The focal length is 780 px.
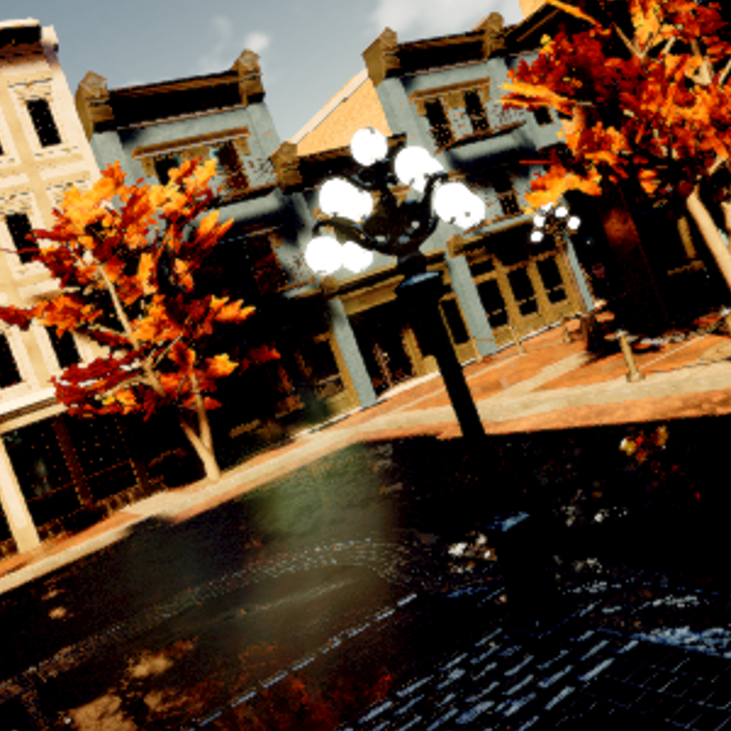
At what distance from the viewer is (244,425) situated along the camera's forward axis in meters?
22.7

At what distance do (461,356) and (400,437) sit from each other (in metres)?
10.00

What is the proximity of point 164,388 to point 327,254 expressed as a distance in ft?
55.0

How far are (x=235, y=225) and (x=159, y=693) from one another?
17.9 meters

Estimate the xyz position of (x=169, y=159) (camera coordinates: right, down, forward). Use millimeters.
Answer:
(-5819, -6098, 22659)

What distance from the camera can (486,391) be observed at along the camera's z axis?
18508mm

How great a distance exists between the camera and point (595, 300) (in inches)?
1236

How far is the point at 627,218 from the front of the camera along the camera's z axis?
61.9ft

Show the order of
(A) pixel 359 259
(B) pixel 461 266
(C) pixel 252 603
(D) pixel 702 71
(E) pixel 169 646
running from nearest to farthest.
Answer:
(A) pixel 359 259 < (E) pixel 169 646 < (C) pixel 252 603 < (D) pixel 702 71 < (B) pixel 461 266

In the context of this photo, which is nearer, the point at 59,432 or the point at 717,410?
the point at 717,410

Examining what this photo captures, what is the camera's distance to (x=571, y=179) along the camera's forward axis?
13013 mm

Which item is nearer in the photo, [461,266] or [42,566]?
[42,566]

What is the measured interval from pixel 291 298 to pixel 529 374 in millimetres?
8122

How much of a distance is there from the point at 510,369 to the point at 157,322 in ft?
30.5

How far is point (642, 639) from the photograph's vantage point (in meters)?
5.01

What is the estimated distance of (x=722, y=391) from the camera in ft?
36.4

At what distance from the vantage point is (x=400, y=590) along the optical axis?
292 inches

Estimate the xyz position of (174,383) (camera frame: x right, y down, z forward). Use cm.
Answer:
(-522, 48, 2097)

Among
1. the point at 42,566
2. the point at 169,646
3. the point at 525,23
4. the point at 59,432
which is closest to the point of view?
the point at 169,646

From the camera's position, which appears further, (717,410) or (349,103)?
(349,103)

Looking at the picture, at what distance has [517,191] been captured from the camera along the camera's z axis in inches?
1143

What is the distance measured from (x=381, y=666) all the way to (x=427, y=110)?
80.4 feet

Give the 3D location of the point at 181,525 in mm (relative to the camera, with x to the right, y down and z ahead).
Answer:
(-3826, 3287, 16048)
